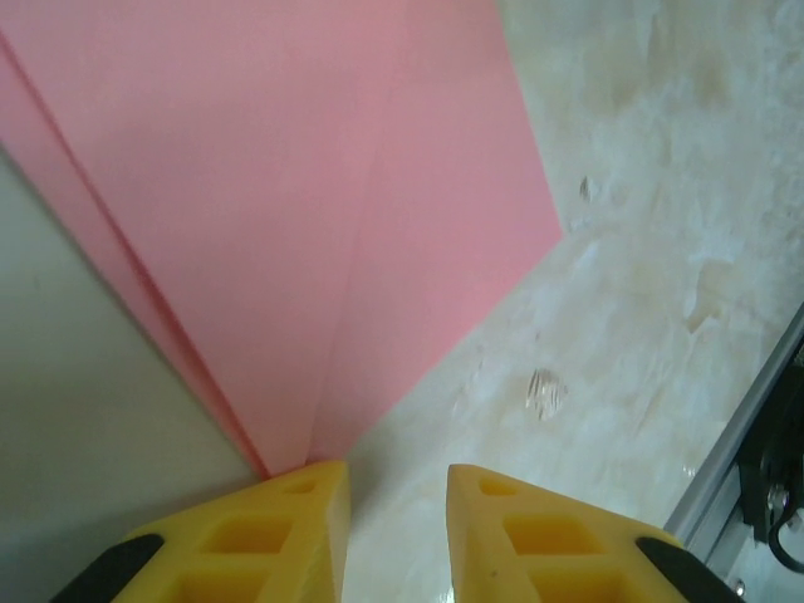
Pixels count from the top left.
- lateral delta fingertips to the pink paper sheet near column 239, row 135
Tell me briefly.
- 2.5 centimeters to the left, approximately.
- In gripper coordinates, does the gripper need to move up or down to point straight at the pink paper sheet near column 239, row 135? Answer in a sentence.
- Move up.
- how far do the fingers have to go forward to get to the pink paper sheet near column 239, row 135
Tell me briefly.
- Roughly 1.1 centimeters ahead of the tips.
